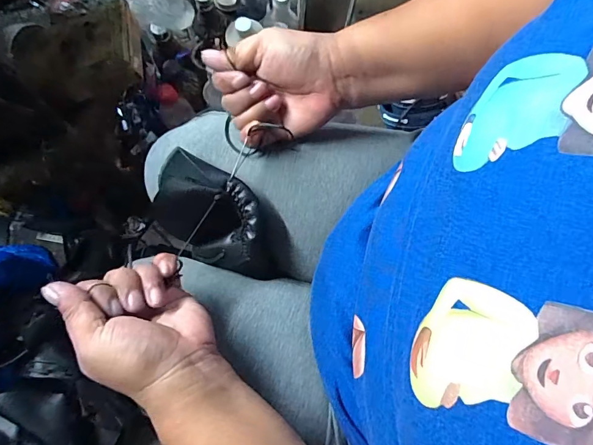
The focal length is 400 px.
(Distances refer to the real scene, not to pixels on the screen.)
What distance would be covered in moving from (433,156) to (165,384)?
0.21 metres

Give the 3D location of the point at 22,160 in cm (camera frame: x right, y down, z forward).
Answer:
(-39.4, -8.9, 57.6)

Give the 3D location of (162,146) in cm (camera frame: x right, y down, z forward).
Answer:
(-13.1, -7.4, 39.0)

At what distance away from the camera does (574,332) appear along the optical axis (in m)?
0.13

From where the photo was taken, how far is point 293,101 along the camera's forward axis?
0.34 meters

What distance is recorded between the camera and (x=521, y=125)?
15.8 centimetres

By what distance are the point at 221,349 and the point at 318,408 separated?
9.0cm

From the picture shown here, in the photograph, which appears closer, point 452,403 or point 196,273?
point 452,403

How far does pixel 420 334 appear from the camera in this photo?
0.565ft

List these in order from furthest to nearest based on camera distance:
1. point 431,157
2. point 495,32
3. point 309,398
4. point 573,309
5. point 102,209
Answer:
point 102,209 > point 309,398 > point 495,32 > point 431,157 > point 573,309

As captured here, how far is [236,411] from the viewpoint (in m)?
0.25

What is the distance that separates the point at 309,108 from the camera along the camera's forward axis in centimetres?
33.2

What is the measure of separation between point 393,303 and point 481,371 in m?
0.07

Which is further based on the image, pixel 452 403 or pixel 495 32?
pixel 495 32

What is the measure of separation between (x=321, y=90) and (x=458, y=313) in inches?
8.76

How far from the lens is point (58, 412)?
60.1cm

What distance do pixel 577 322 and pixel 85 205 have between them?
791 mm

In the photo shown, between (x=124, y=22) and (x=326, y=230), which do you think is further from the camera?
(x=124, y=22)

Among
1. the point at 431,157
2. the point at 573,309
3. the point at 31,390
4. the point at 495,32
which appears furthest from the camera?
the point at 31,390

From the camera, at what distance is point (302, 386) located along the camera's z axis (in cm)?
32.0

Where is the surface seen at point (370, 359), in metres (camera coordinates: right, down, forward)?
(0.043, 0.079, 0.229)

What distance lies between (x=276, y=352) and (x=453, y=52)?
10.59 inches

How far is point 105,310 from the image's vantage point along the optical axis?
272 mm
